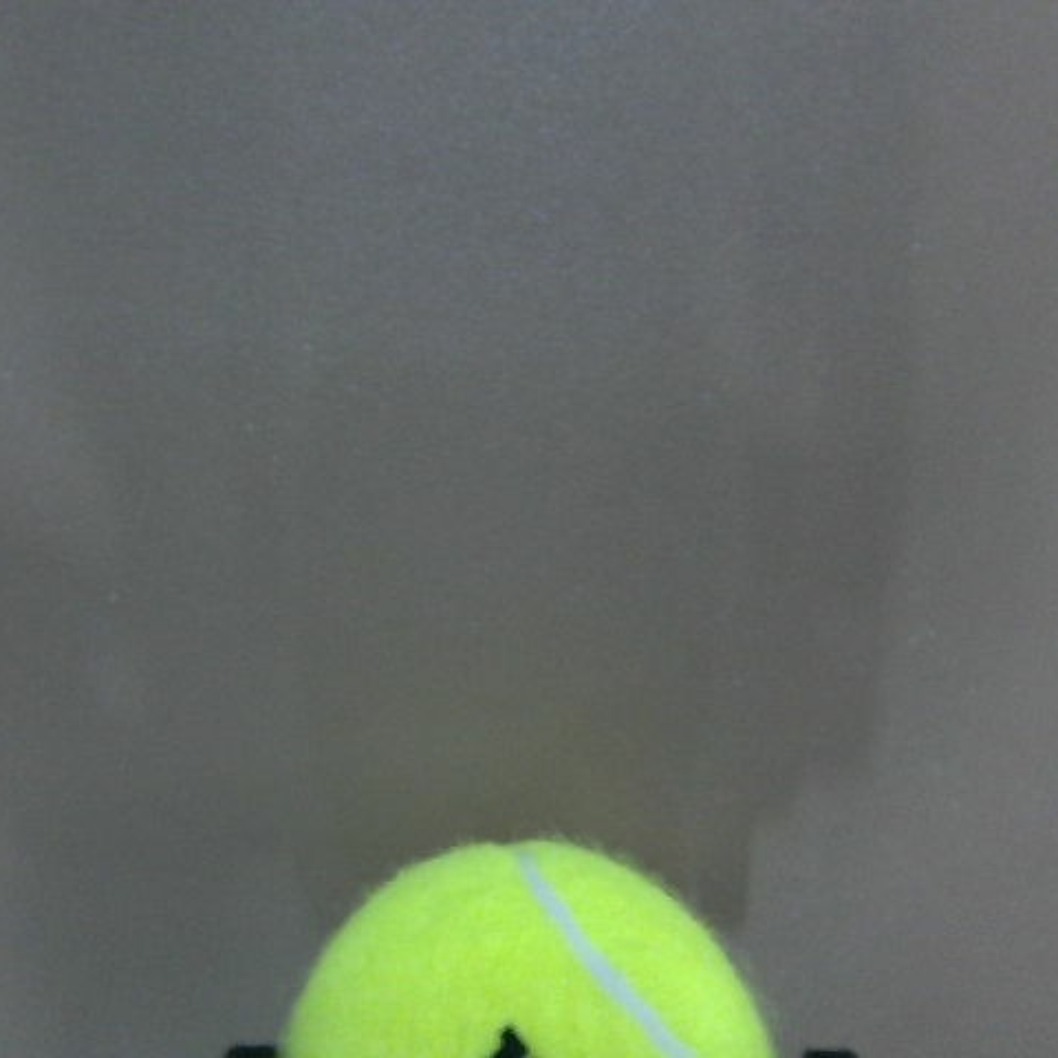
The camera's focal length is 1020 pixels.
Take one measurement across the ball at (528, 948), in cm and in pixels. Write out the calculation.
Real size ≈ 5.5 cm
Opposite edges: (327, 948), (721, 948)
Size in pixels = 721 - 327 = 394 px
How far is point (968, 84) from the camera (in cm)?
15.8
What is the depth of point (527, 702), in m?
0.171
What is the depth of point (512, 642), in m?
0.169
